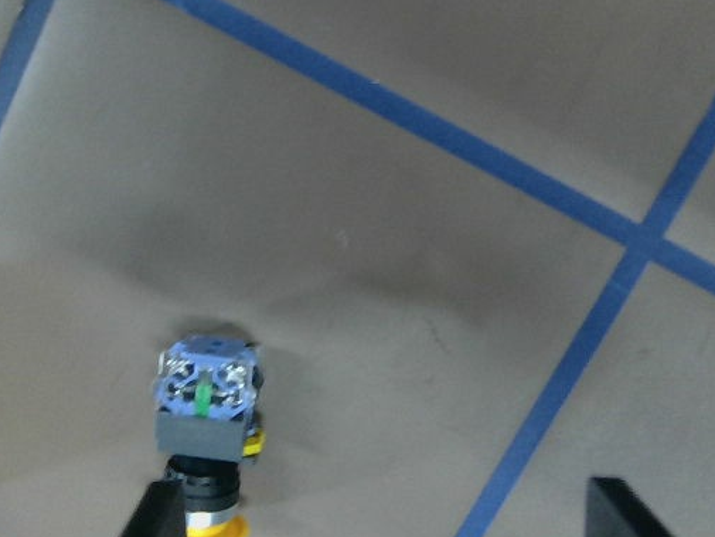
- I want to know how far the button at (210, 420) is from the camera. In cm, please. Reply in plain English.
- Along the camera's viewing axis, the button at (210, 420) is 22.8 centimetres out.
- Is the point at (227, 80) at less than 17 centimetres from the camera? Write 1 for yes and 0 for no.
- 0
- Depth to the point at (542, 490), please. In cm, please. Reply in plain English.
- The range from the camera to the point at (542, 490) is 26.4 centimetres.
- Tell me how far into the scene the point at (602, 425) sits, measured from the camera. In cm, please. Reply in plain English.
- The point at (602, 425) is at a depth of 26.0 centimetres.
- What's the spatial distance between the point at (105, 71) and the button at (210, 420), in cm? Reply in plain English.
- The point at (105, 71) and the button at (210, 420) sit about 13.2 centimetres from each other.
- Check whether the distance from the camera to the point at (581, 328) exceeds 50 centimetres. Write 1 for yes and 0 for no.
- 0
